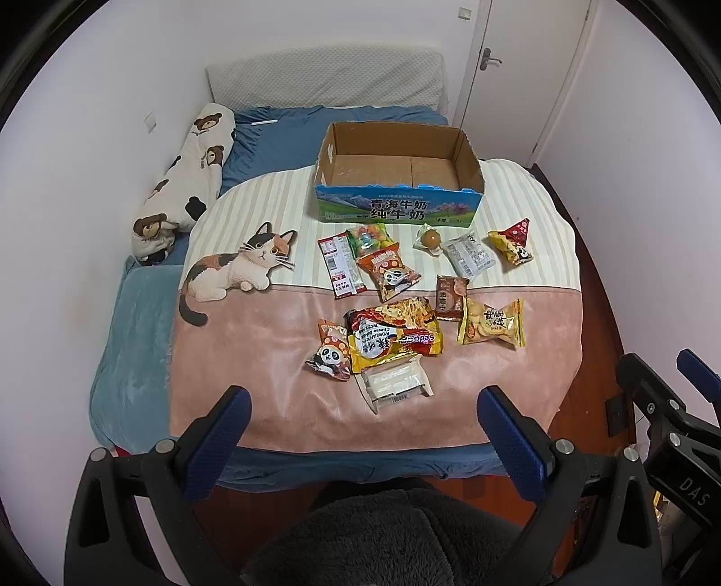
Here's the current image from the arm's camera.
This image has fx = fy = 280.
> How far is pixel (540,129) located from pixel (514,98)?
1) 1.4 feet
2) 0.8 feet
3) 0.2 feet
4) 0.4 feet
1) 1.4 feet
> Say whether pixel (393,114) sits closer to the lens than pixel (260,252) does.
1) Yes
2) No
2) No
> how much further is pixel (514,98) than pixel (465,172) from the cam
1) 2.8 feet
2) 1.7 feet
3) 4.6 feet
1) 2.8 feet
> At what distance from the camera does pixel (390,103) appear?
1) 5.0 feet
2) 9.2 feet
1) 5.0 feet
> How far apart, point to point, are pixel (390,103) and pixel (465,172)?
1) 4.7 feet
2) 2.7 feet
1) 4.7 feet
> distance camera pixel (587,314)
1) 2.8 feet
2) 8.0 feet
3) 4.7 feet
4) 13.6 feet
3) 4.7 feet
